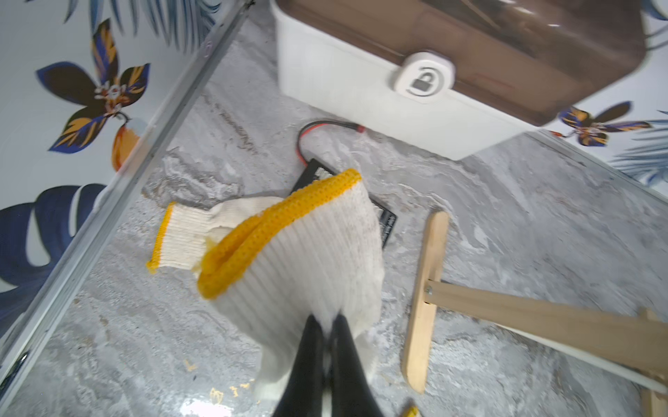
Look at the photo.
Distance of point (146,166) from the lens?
32.0 centimeters
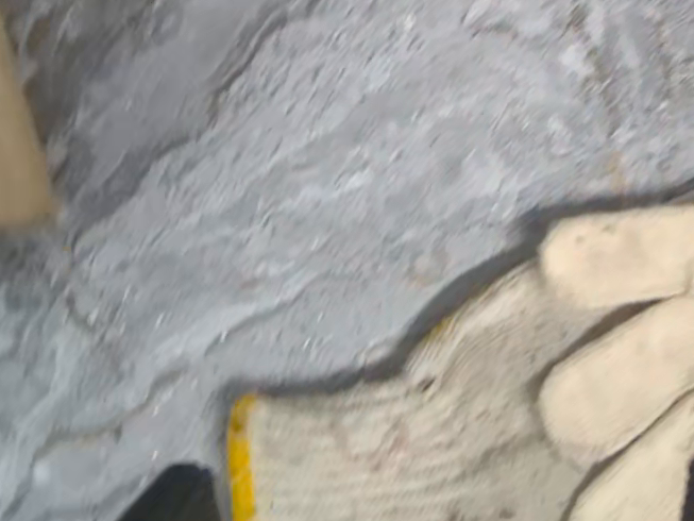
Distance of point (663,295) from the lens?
24.1 centimeters
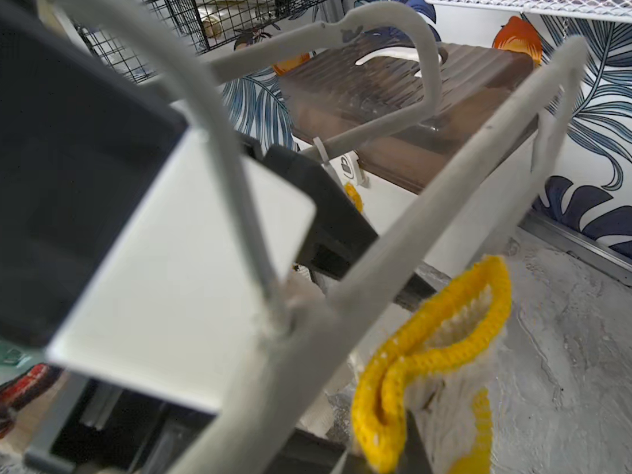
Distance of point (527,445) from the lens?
33.1 centimeters
